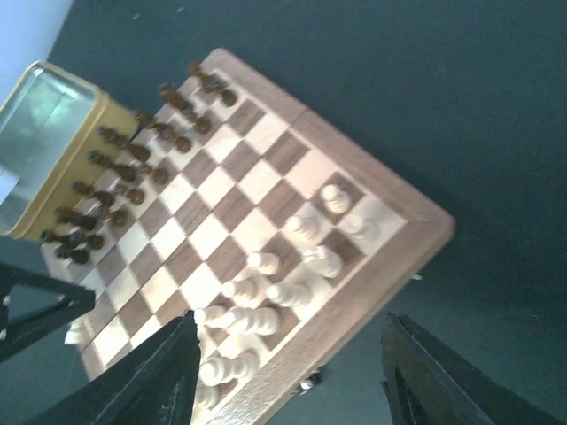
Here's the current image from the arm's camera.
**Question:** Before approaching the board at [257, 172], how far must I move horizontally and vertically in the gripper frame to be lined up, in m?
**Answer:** left: 0.025, then down: 0.022

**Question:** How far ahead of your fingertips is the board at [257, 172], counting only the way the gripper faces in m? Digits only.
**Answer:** 0.197

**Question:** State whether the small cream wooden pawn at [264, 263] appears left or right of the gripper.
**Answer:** left

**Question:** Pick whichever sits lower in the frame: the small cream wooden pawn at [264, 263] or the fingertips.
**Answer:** the fingertips

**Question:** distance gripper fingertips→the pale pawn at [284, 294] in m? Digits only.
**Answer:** 0.110

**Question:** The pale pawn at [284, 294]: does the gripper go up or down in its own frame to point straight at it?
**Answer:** down

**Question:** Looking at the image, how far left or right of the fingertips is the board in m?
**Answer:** left: 0.025

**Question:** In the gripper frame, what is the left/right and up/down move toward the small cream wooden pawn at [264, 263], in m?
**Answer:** left: 0.015, then down: 0.061

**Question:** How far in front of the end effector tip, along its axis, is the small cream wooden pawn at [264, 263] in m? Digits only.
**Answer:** 0.124

